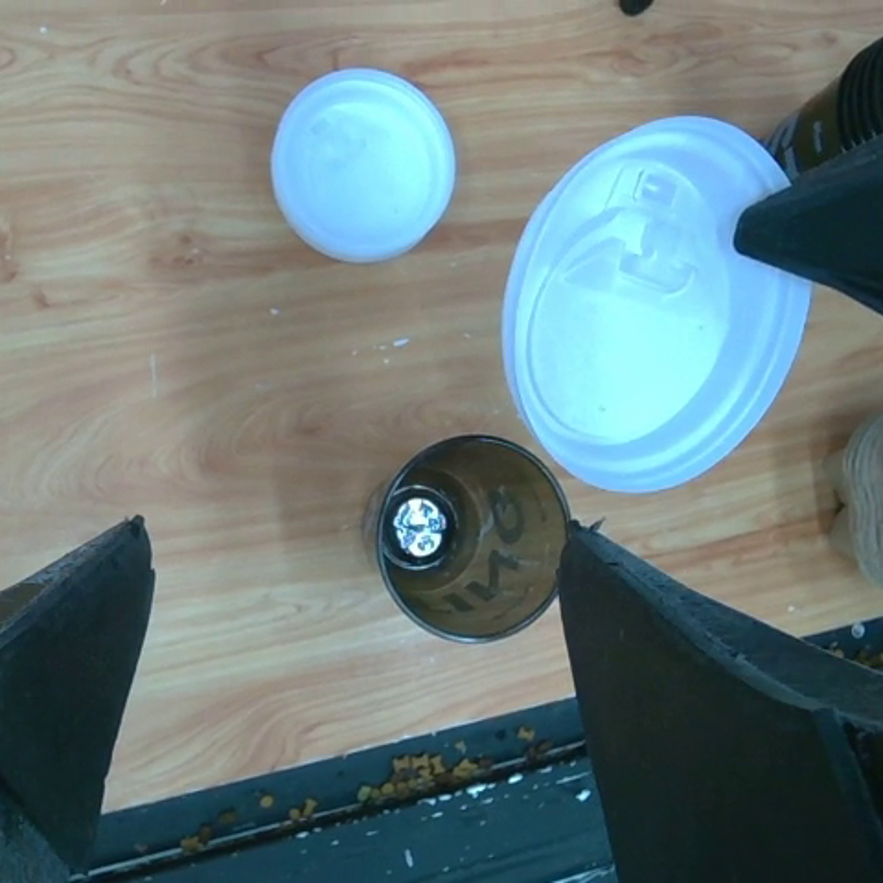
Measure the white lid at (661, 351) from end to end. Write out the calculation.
True size ≈ 8.9 cm
Edge pixels: (618, 138), (688, 478)
Size in pixels = √((688 - 618)² + (478 - 138)²) = 347 px
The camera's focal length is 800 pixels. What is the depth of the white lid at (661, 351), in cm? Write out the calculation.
Distance = focal length × true size / size in pixels = 800 × 8.9 / 347 = 20.5 cm
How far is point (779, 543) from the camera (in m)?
0.481
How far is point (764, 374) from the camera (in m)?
0.214
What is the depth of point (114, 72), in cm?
40.9
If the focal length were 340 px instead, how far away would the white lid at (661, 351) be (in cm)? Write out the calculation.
Distance = focal length × true size / size in pixels = 340 × 8.9 / 347 = 8.7 cm
